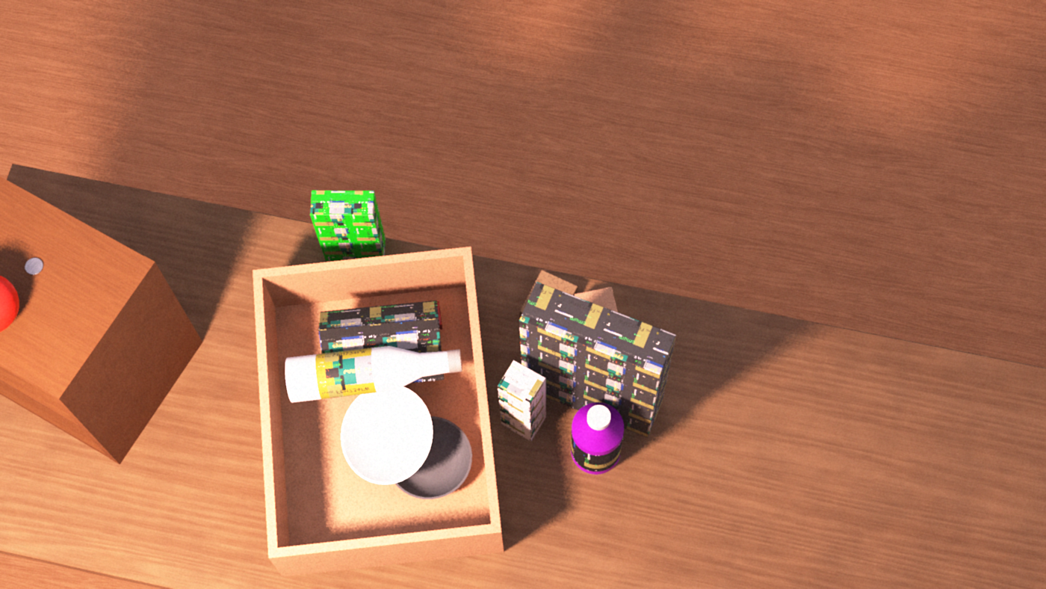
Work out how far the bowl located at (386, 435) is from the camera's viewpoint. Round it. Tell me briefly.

That's 2.3m.

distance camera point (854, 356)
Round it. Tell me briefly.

Roughly 2.3m from the viewpoint.

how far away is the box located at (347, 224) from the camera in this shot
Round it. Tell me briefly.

Roughly 2.3m from the viewpoint.

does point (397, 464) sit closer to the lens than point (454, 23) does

Yes

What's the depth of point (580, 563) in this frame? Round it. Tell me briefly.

2.2m from the camera.

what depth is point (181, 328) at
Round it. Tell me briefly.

Close to 2.3m.

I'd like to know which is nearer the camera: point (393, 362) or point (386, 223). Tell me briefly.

Point (393, 362) sits closer.

